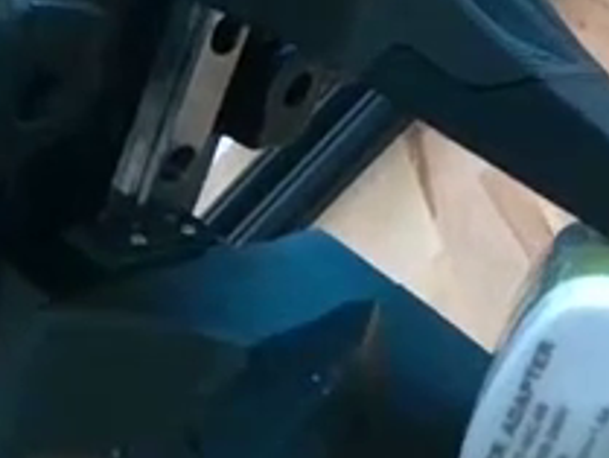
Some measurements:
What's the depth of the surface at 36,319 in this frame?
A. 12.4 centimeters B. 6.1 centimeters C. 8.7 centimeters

A.

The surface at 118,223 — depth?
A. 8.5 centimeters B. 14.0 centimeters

B.

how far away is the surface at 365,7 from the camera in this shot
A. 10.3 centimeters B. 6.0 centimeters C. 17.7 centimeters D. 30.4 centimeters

A.

